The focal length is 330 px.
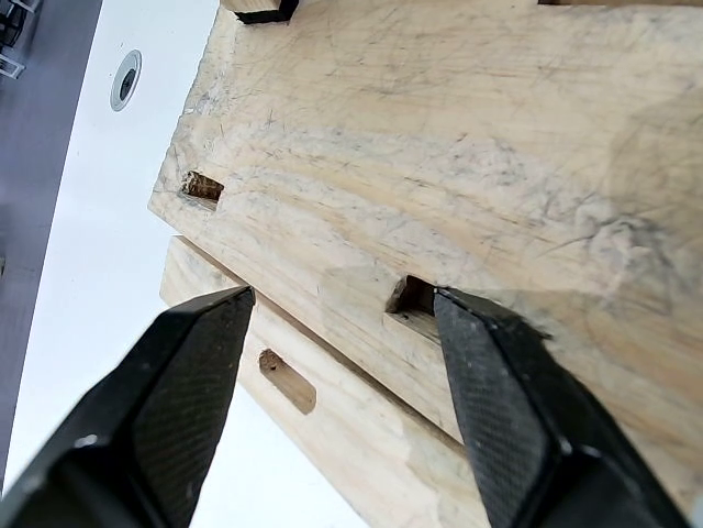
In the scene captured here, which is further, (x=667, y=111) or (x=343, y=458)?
(x=343, y=458)

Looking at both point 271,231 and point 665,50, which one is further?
point 271,231

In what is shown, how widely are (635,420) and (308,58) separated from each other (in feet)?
0.547

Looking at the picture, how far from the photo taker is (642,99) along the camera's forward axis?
80 mm

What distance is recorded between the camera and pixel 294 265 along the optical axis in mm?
130

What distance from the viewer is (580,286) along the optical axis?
8.2cm

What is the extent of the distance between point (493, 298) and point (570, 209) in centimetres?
2.9

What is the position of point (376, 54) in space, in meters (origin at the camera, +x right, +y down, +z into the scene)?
(0.009, -0.084, 0.124)

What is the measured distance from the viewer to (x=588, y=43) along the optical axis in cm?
8.7

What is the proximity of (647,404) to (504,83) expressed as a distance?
0.297 ft

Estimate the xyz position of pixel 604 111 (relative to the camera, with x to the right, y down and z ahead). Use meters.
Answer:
(0.064, -0.043, 0.084)

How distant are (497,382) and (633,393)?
0.038 m

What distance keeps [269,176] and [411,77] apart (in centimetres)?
6.6

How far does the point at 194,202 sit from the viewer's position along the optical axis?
169 millimetres

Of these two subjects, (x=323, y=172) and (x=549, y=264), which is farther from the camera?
(x=323, y=172)

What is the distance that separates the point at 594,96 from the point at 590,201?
0.028 meters

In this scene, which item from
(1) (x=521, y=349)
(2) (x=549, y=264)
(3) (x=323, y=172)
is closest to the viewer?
(1) (x=521, y=349)

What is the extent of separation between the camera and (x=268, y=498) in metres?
0.139

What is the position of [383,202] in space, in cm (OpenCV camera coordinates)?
(1.1, -2.7, 11.3)

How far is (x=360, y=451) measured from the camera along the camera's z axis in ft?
0.349

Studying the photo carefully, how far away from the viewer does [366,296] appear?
0.112m

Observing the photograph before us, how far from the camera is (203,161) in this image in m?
0.169

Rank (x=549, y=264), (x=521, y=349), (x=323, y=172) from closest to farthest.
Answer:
(x=521, y=349), (x=549, y=264), (x=323, y=172)
